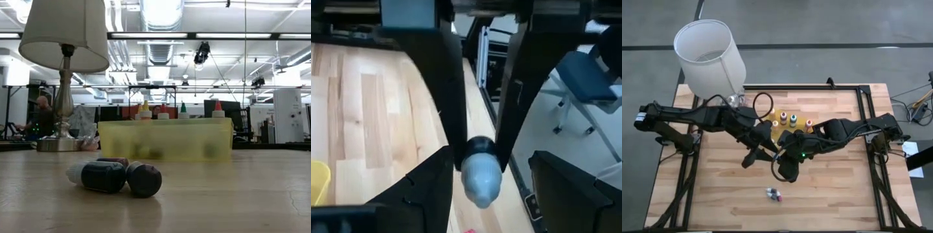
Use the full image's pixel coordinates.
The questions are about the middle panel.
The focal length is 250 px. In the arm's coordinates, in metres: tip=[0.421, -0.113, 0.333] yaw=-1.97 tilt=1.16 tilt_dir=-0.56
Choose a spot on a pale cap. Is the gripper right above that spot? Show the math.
Pale cap: pixel (481, 177)
Going straight down, the gripper lands at: (495, 157)
Error right in the picture ≈ -0.008 m
Error up in the picture ≈ -0.013 m
Picture right, in the arm's axes = (cos(yaw), sin(yaw)) = (cos(-1.97), sin(-1.97)) = (-0.389, -0.921)
Picture up, in the arm's axes = (-sin(yaw), cos(yaw)) = (0.921, -0.389)
Move = error right × picture right + error up × picture up = -0.008 × (-0.389, -0.921) + (-0.013) × (0.921, -0.389) = (-0.009, 0.012) m
Goal = tip + move = (0.421, -0.113) + (-0.009, 0.012) = (0.412, -0.101) m
Distance to move = √((-0.009)² + 0.012²) = 0.015 m
Lined up (within 0.02 m)? 0.015 < 0.02, so yes
